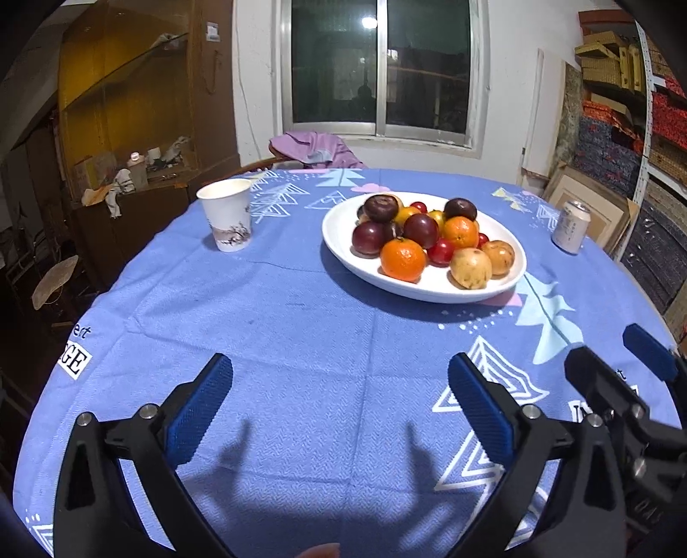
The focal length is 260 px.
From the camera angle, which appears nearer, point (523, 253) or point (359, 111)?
point (523, 253)

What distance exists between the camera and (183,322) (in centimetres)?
22.5

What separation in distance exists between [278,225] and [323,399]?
0.927 feet

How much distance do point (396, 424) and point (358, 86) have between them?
5.161 feet

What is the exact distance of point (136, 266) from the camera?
290 millimetres

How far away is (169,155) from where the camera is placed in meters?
1.141

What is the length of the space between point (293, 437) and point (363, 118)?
5.104 feet

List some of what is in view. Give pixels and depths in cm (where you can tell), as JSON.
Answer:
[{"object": "drink can", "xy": [571, 227]}, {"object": "white plate", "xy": [339, 245]}, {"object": "paper cup", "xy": [226, 215], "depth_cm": 29.6}]

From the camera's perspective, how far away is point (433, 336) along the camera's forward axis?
0.219 metres

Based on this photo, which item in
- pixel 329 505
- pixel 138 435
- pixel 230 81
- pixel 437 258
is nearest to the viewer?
pixel 138 435

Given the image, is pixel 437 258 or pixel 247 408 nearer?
pixel 247 408

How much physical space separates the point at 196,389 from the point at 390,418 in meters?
0.133

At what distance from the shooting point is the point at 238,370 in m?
0.192

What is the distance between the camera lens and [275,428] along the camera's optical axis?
15.6cm

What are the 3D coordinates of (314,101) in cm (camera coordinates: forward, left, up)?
(126.0, 14.4, 105.1)

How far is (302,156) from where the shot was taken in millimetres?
1066

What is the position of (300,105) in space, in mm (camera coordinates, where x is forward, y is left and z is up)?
(1281, 226, 1035)

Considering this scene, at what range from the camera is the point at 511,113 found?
1.014m
